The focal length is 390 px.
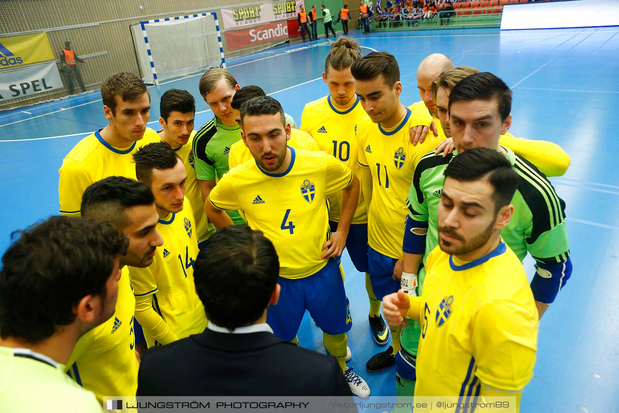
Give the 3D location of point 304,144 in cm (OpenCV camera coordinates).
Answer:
(-5, -62, 388)

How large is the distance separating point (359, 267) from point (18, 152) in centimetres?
1169

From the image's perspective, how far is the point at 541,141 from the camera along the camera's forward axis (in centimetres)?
287

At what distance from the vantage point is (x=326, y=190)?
11.3 feet

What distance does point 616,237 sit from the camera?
5.35 m

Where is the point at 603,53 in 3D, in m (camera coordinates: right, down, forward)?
(11.64, -6.07, 15.50)

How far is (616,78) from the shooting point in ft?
40.1

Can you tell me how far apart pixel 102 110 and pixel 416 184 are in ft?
51.6

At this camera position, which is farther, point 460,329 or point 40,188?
point 40,188

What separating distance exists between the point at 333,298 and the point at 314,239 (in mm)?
559

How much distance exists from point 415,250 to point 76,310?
229 centimetres

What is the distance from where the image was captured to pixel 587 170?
23.4ft

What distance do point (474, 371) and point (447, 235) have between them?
2.21ft

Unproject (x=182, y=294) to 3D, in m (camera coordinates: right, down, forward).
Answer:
(-1.02, 0.71, 3.14)

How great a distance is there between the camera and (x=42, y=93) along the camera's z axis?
18.2 metres

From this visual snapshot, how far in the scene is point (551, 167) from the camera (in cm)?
272

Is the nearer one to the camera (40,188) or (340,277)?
(340,277)

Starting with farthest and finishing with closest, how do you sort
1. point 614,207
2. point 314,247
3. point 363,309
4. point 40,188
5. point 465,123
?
point 40,188
point 614,207
point 363,309
point 314,247
point 465,123

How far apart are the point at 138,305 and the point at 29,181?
8504 mm

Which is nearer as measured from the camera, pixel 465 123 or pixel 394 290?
pixel 465 123

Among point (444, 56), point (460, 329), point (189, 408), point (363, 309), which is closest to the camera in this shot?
point (189, 408)

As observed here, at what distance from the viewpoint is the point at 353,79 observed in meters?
4.18

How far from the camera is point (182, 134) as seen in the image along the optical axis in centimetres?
419
